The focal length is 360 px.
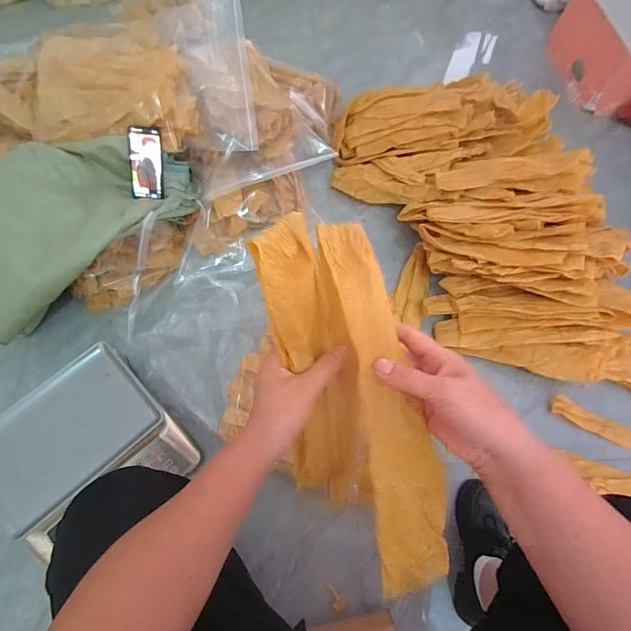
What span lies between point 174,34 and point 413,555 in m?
1.149

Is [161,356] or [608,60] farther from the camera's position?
[608,60]

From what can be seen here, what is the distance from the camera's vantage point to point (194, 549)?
26.8 cm

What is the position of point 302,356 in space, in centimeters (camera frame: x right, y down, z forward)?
(-1.4, 4.0, 33.2)

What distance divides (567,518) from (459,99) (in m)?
1.189

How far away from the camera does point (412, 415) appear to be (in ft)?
1.098

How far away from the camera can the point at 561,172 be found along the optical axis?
0.962 metres

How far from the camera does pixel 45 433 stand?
0.673m

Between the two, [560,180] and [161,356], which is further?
[560,180]

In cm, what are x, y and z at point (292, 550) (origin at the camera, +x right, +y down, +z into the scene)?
(-5.0, 47.9, 69.7)

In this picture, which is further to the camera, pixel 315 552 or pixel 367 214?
pixel 367 214

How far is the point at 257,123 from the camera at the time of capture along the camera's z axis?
3.132 ft

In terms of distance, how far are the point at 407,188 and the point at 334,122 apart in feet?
1.234

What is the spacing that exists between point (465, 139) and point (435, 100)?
165mm

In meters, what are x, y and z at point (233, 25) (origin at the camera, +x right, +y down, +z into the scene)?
(-0.207, -0.698, 0.933)

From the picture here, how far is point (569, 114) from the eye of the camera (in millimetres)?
1378

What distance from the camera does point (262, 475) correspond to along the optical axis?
30.8cm

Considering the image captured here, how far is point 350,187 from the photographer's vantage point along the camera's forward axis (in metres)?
1.103

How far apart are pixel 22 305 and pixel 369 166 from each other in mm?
964

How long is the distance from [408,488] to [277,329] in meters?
0.183

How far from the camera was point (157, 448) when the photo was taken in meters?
0.703

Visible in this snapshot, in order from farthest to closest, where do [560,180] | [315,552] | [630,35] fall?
[630,35]
[560,180]
[315,552]

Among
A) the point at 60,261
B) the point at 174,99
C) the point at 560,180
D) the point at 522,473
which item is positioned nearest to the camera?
the point at 522,473
